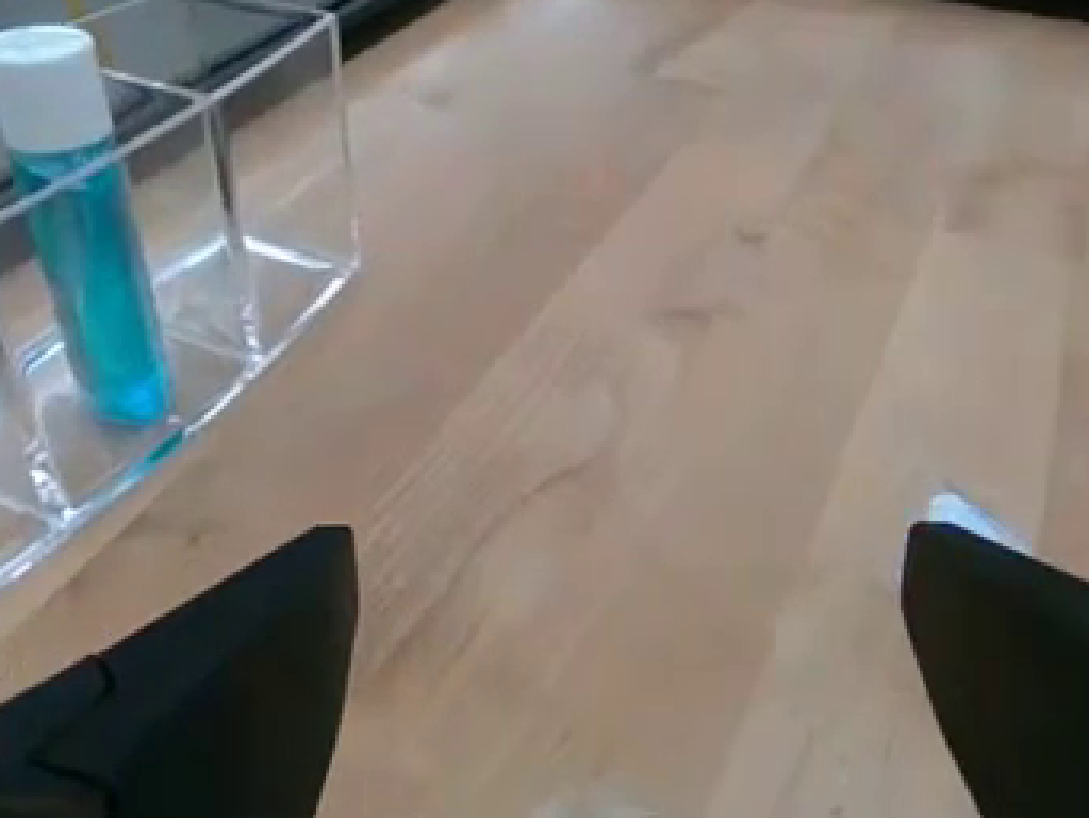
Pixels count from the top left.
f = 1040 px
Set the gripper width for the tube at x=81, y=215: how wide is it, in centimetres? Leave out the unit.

2.1

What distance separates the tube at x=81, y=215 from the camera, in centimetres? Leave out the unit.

22.4

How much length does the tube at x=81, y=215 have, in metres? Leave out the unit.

0.096

